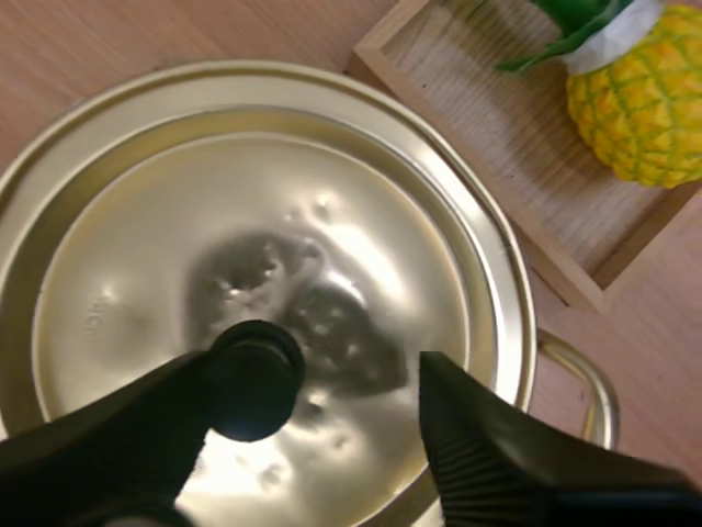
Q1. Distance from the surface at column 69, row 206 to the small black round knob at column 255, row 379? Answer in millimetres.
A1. 71 mm.

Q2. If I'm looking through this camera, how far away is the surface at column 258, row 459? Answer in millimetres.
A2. 129 mm.

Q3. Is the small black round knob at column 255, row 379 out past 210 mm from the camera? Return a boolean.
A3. False

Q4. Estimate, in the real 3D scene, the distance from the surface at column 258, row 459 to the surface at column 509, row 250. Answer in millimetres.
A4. 100 mm.

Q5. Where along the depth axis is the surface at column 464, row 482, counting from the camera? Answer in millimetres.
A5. 79 mm.

